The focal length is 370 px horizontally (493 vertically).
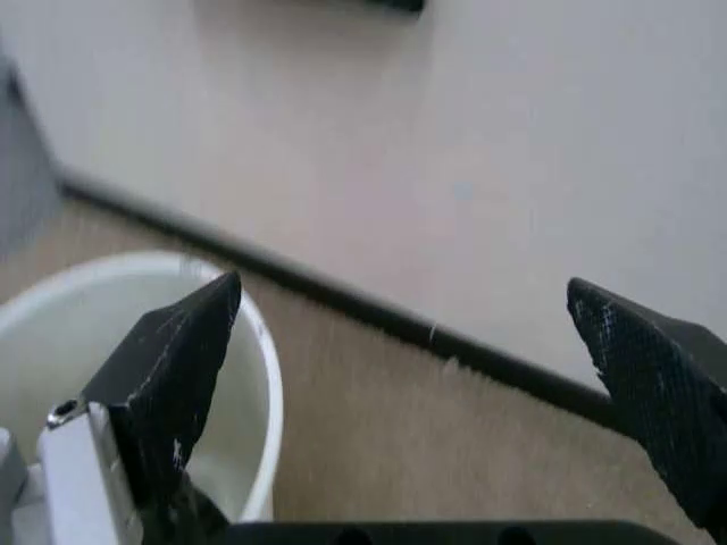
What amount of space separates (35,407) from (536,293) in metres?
0.55

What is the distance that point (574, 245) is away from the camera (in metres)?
0.43

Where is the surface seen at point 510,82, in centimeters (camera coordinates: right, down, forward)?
(15.0, -14.4, 36.3)

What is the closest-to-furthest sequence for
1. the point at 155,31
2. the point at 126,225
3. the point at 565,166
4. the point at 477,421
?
the point at 565,166
the point at 155,31
the point at 477,421
the point at 126,225

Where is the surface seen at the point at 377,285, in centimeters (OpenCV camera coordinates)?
(2.8, 1.2, 59.1)

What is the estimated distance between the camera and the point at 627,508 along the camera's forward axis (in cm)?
53.3

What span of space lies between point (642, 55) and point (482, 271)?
24.8 centimetres

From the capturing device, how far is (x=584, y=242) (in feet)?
1.38

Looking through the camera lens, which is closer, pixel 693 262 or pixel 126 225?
pixel 693 262

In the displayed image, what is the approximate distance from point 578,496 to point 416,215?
0.40 m

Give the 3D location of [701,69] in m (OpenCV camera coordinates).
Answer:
(0.289, -0.131, 0.308)

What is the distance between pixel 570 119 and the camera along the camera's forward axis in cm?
36.0

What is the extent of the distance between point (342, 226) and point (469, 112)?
0.23 m

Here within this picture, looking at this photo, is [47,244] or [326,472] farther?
[47,244]

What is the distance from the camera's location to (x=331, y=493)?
516 millimetres

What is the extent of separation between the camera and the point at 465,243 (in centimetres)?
48.9

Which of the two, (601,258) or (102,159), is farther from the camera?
(102,159)

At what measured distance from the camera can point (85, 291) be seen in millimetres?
316

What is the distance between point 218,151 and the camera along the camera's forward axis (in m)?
0.55

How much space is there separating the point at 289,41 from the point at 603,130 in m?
0.35

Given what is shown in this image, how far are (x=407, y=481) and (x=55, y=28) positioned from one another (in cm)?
71.0

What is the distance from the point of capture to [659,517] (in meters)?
0.53

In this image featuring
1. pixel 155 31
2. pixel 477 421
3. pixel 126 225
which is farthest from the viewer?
pixel 126 225
